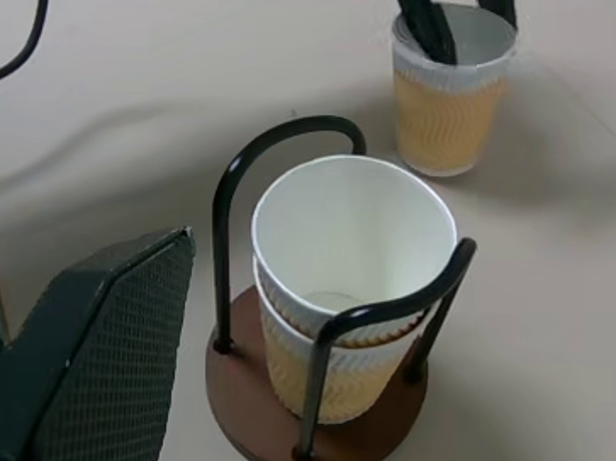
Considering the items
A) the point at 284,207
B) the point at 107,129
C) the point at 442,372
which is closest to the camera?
the point at 284,207

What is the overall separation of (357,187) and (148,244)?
0.18 meters

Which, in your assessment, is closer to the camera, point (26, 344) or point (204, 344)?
point (26, 344)

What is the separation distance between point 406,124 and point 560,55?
6.99 inches

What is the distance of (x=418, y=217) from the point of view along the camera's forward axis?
25.7cm

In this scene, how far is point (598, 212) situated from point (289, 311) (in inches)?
9.90

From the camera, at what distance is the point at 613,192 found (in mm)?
405

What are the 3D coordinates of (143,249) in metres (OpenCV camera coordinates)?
(-0.021, 0.002, 0.088)

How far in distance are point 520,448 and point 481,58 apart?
0.707ft

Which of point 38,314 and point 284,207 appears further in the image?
point 284,207

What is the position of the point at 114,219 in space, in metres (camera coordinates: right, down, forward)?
(-0.104, -0.007, 0.373)

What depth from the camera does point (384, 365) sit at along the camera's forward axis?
0.811 feet

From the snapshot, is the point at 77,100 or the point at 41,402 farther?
the point at 77,100

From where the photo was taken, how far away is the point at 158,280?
0.298 ft

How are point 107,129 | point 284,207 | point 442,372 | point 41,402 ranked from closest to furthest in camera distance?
point 41,402 < point 284,207 < point 442,372 < point 107,129

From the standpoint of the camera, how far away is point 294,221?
10.42 inches

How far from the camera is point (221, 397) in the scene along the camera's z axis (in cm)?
30.6

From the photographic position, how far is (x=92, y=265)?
8.3 cm

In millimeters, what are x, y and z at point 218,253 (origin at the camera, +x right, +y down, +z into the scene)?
(-36, 9, 276)

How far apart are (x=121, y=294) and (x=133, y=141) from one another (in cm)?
34.6

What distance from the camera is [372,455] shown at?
296 mm

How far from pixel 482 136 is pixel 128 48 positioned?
0.25 meters

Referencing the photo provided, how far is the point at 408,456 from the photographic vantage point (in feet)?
0.99
